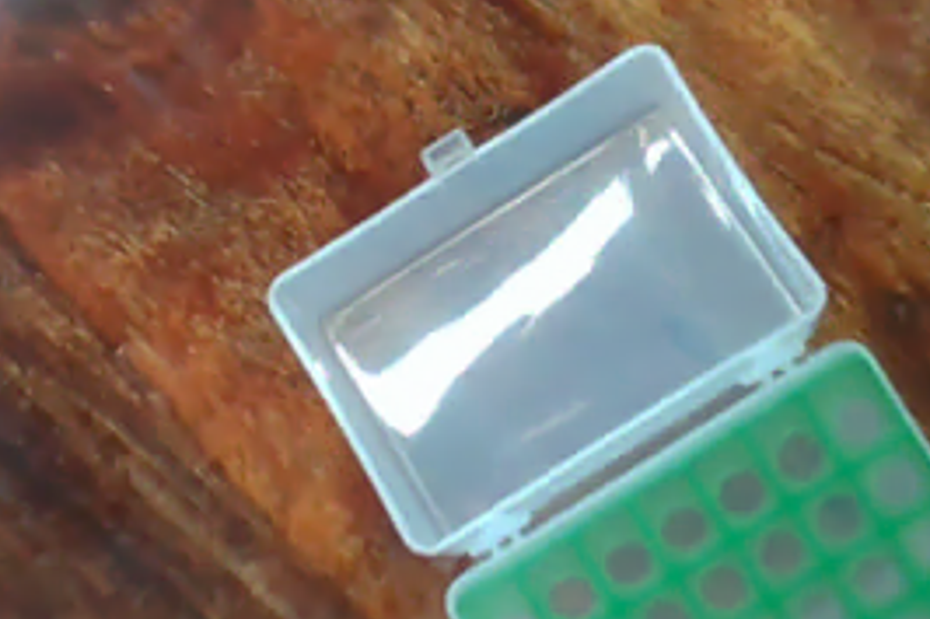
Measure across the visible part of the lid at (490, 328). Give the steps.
Real span ≈ 15.2 cm
Opposite edges: (343, 423), (738, 171)
Span in the image = √((738 − 343)² + (423 − 171)²) = 469 px
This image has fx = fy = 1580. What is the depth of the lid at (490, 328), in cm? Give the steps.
Distance from the camera = focal length × real span / span in the image = 1580 × 15.2 / 469 = 51.2 cm
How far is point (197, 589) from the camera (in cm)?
54.5
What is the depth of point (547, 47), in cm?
52.9
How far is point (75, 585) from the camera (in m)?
0.55
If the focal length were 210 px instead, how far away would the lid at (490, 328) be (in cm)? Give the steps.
Distance from the camera = focal length × real span / span in the image = 210 × 15.2 / 469 = 6.8 cm
